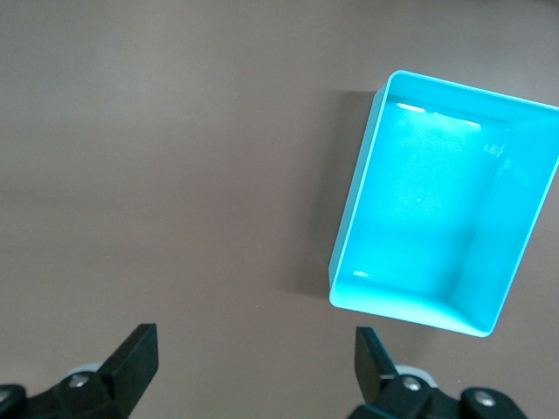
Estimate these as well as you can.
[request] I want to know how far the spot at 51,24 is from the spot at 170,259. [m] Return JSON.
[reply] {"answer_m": 0.398}
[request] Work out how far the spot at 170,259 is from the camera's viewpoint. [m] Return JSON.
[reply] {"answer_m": 0.570}
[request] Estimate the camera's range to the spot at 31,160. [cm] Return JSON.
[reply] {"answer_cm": 53.9}
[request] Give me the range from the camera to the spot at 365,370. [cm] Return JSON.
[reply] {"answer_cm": 12.8}
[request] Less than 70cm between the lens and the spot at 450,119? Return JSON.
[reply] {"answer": true}
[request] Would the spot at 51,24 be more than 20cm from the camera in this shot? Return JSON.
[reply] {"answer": true}
